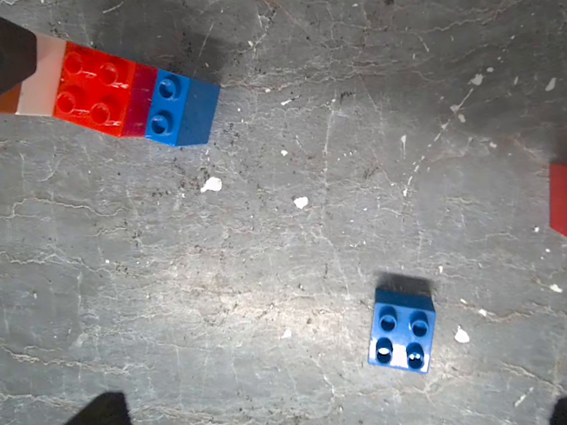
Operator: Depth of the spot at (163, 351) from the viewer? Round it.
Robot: ~11 inches
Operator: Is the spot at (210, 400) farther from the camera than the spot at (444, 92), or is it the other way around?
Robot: The spot at (210, 400)
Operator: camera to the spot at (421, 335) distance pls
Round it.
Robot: ~9 inches
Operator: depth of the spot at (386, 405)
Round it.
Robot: ~10 inches
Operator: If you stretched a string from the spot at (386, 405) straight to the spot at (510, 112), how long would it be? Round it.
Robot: ~7 inches
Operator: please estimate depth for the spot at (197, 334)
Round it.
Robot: ~11 inches
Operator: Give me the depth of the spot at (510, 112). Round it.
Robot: ~8 inches
